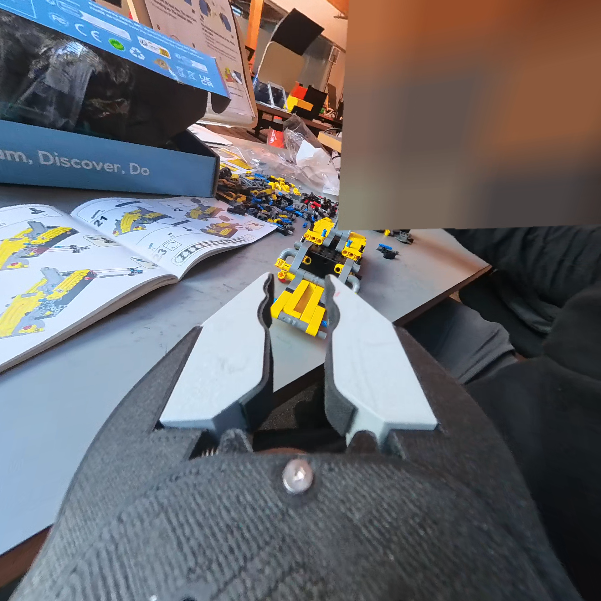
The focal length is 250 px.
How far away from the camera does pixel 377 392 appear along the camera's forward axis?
71 millimetres

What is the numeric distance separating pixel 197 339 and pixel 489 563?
86 mm

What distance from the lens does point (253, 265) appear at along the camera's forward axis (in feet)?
0.883

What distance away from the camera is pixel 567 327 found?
0.216m

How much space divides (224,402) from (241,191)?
40.5 cm

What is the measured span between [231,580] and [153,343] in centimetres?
15.1

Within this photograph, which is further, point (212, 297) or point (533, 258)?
point (533, 258)

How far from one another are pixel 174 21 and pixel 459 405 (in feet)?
2.292

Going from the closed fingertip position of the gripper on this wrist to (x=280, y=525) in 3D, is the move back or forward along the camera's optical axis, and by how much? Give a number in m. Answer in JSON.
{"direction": "back", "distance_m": 0.109}

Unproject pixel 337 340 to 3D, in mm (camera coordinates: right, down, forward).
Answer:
(13, 14, 88)

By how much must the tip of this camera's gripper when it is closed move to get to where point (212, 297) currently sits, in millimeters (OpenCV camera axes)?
(-74, 13, 60)

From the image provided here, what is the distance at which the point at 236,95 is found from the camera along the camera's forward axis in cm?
60.7

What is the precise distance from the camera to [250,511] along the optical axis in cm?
4.5

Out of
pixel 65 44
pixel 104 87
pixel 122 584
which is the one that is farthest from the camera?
pixel 104 87

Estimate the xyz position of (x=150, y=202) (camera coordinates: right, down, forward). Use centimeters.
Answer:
(-17.1, -11.1, 28.7)

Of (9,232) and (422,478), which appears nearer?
(422,478)

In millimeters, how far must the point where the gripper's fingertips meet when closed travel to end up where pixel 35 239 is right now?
192

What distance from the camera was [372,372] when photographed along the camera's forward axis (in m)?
0.076

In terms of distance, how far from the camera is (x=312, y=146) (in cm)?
56.6

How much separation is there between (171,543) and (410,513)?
0.041 m

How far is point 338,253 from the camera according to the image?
0.295 m

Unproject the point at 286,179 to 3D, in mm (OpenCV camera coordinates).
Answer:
(-32, -281, 585)

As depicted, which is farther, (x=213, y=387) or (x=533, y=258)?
(x=533, y=258)

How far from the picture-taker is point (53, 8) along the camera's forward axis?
0.629ft

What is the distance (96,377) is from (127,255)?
100 mm

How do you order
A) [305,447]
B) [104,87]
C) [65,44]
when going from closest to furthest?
[305,447] < [65,44] < [104,87]

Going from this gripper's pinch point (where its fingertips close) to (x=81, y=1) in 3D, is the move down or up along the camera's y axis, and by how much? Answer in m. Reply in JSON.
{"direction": "up", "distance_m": 0.232}
